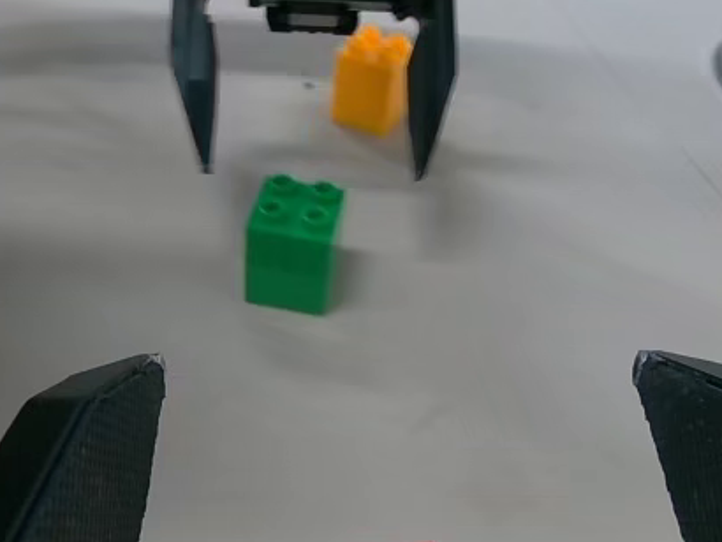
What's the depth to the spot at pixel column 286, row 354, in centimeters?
23.0cm, roughly.
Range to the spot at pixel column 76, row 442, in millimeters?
It's 69mm away.
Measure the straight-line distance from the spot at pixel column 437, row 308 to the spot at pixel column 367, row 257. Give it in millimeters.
Straight line: 35mm.
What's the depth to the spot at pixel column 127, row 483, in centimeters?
The spot at pixel column 127, row 483 sits about 8.2cm away.
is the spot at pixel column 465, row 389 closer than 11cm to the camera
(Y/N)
N
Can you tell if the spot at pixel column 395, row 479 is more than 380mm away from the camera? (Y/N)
N
